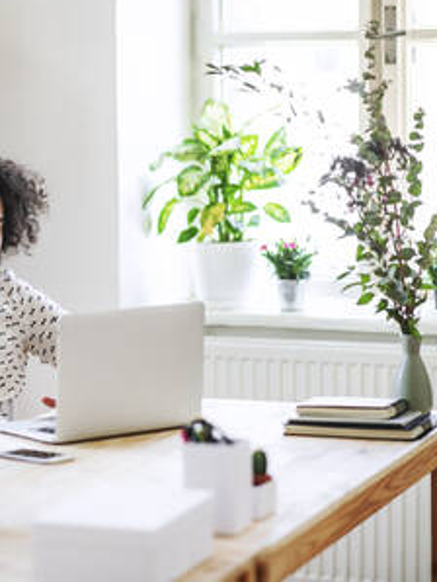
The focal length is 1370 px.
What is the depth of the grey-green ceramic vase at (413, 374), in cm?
294.3
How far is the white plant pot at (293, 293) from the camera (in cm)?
414.1
